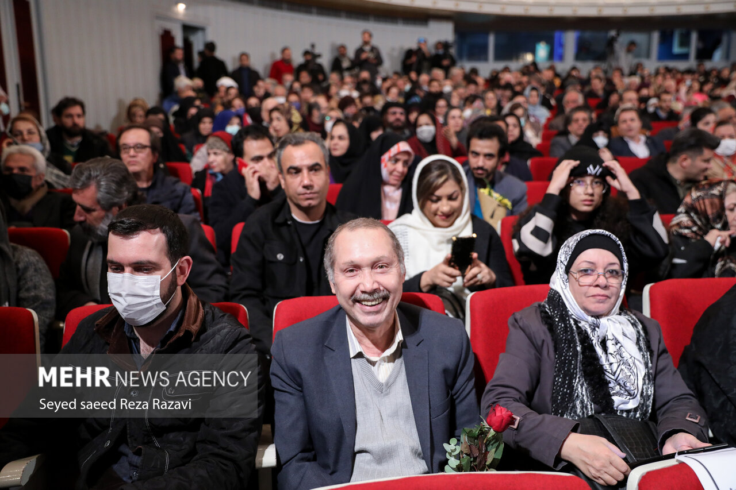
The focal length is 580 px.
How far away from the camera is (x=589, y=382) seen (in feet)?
5.92

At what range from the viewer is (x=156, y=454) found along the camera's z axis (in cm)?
157

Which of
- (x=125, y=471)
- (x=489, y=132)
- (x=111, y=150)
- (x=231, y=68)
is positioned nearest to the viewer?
(x=125, y=471)

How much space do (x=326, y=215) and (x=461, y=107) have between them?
7751 mm

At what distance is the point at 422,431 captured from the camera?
1.60 m

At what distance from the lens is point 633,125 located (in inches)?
223

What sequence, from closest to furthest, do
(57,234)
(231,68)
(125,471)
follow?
1. (125,471)
2. (57,234)
3. (231,68)

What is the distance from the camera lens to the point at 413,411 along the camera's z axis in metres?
1.61

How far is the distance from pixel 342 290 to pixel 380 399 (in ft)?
1.07

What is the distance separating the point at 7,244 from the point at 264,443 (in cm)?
131

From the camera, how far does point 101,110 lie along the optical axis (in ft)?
28.9

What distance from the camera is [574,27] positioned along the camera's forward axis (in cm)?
1883

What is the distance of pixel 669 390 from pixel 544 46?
19.5m

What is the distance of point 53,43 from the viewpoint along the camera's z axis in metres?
7.67

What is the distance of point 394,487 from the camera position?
107 centimetres

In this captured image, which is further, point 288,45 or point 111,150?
point 288,45

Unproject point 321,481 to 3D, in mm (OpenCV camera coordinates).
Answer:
(-123, 627, 1541)

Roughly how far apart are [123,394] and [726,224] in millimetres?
2747

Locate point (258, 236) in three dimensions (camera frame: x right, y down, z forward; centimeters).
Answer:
(-47, -4, 252)

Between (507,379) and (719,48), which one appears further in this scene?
(719,48)

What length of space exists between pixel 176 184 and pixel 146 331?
2.10 metres

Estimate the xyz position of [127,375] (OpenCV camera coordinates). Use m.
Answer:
(-0.68, 0.37, 1.65)

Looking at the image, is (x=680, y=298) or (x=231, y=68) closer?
(x=680, y=298)
